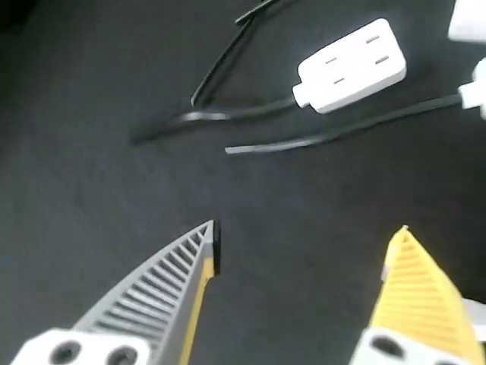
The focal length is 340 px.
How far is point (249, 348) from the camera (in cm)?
20.7
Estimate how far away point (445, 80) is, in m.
0.177
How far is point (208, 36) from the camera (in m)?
0.229
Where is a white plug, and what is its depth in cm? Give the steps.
Location: (363, 62)
Edge pixels: (333, 43), (360, 98)
Apparent span = √((360 − 333)² + (98 − 43)²) = 61 px
Physical span ≈ 3.1 cm
Depth = focal length × physical span ÷ apparent span = 340 × 3.1 ÷ 61 = 17.3 cm
